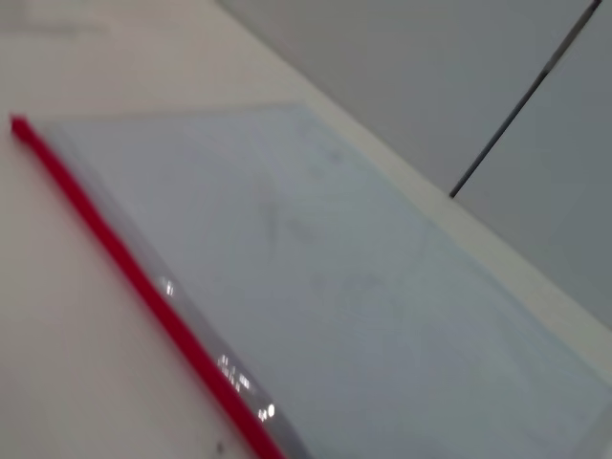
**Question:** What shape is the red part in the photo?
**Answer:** A long, thin, straight strip

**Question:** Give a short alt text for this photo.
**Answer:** Blurry close-up of a red-edged document folder

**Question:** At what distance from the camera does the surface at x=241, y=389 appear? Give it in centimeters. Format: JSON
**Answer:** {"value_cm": 26.4}

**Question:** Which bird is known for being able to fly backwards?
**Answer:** The hummingbird

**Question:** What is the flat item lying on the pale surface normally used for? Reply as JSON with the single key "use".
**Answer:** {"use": "holding and protecting papers"}

